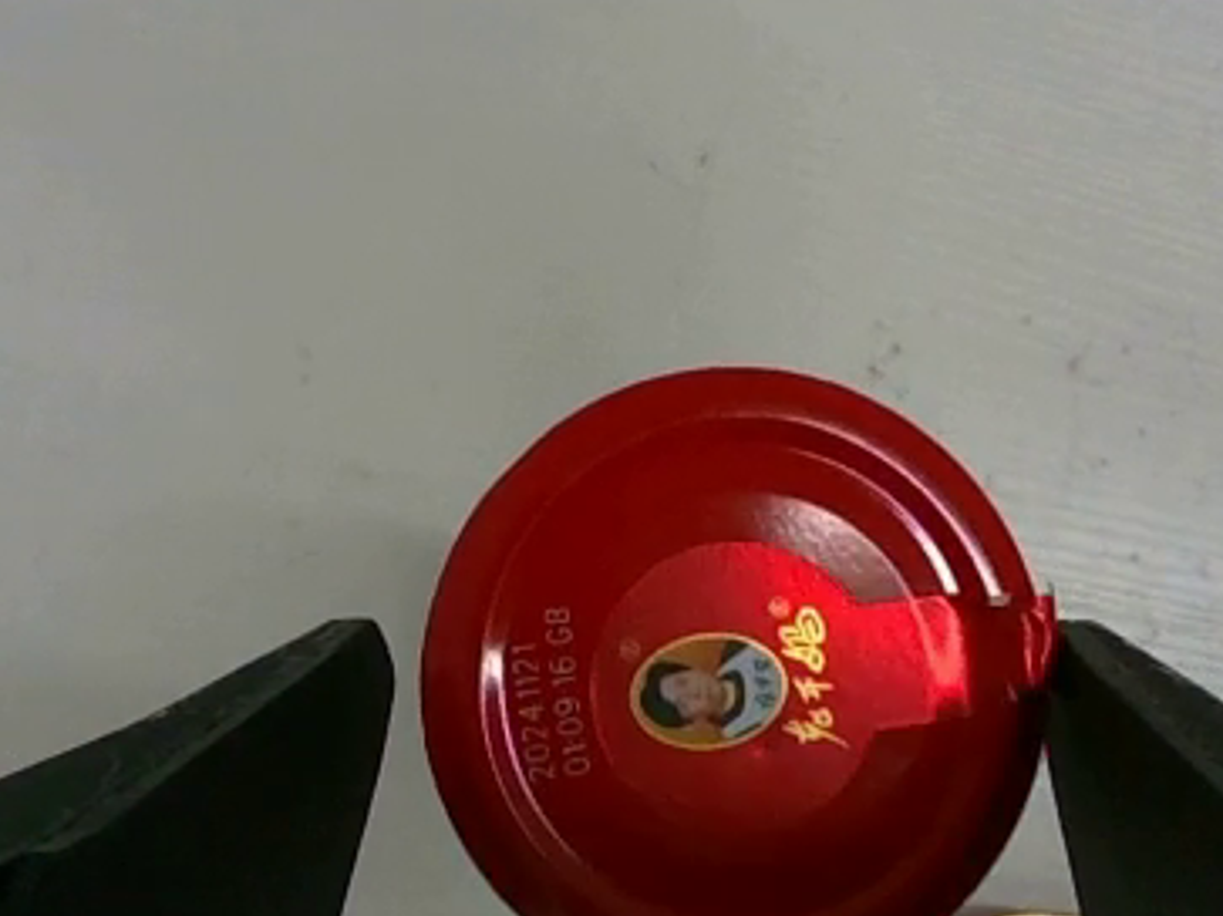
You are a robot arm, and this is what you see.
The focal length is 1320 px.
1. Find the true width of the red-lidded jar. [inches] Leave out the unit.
2.6
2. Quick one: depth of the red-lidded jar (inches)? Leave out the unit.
5.3
